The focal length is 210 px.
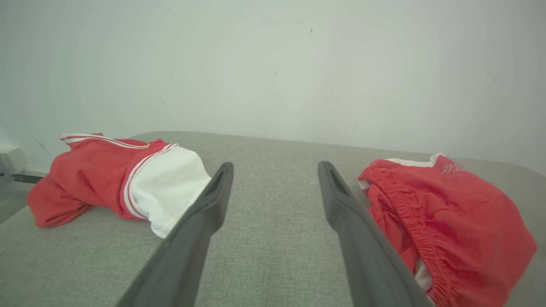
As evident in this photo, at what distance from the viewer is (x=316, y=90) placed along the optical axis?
58.7 centimetres

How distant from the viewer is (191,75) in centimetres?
56.7

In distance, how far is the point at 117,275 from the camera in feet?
0.62

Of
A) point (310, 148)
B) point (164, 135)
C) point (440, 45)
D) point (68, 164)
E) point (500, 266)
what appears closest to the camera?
point (500, 266)

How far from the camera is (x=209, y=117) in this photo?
0.62 metres

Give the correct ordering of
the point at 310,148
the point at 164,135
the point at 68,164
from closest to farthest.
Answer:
the point at 68,164
the point at 310,148
the point at 164,135

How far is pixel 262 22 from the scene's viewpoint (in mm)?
513

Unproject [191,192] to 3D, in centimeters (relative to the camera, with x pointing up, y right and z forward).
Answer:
(-3.7, -10.5, 26.6)

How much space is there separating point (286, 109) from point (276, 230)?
44.0cm

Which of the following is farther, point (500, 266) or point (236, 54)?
point (236, 54)

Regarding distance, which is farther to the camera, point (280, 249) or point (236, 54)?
point (236, 54)

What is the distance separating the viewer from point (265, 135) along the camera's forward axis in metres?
0.65

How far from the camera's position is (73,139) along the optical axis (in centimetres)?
30.9

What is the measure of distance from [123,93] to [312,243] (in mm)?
663

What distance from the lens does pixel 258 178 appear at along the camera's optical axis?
1.058ft

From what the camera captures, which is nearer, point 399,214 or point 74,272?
point 74,272

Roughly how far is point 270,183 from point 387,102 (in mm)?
496

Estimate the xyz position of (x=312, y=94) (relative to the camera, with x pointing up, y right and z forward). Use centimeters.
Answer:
(19.8, 11.2, 59.2)

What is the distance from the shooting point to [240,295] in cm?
18.5

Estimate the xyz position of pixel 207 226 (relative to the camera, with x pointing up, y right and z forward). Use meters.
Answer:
(-0.024, -0.026, 0.079)

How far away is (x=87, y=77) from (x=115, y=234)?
59.0 centimetres

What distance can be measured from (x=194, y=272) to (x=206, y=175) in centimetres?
24.4

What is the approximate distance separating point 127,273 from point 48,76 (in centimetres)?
72.6
